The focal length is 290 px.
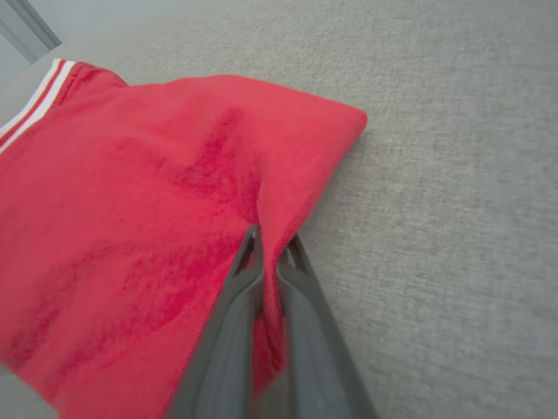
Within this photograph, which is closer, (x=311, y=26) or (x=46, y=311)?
(x=46, y=311)

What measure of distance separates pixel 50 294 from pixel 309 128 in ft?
0.408

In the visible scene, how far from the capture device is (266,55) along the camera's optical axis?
0.630ft

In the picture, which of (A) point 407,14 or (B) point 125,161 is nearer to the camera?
(B) point 125,161

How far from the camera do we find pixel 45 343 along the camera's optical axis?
111mm

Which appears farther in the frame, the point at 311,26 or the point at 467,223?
the point at 311,26

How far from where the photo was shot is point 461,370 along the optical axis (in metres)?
0.081

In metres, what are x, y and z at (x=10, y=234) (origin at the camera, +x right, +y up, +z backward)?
(-0.136, -0.013, -0.136)

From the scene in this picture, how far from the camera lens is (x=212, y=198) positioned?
0.125 metres

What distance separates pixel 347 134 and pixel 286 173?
3.1 centimetres

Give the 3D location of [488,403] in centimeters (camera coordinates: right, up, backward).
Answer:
(5.4, -5.0, -7.6)

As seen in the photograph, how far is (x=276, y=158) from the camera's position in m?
0.110

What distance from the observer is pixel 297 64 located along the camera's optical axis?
0.574 ft

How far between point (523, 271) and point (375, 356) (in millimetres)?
51

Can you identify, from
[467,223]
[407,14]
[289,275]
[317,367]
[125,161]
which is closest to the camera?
[317,367]

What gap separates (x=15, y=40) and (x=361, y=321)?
4.282 feet

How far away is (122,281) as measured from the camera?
0.111 meters

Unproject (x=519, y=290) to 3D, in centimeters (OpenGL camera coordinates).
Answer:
(7.0, -2.3, -8.7)

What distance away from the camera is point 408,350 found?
0.087 m

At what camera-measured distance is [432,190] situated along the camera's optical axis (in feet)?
0.359

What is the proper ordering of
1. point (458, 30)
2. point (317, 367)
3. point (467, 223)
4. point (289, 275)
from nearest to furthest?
point (317, 367) → point (289, 275) → point (467, 223) → point (458, 30)

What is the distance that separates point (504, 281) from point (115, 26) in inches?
17.83

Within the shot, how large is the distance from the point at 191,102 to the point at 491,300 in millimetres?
145
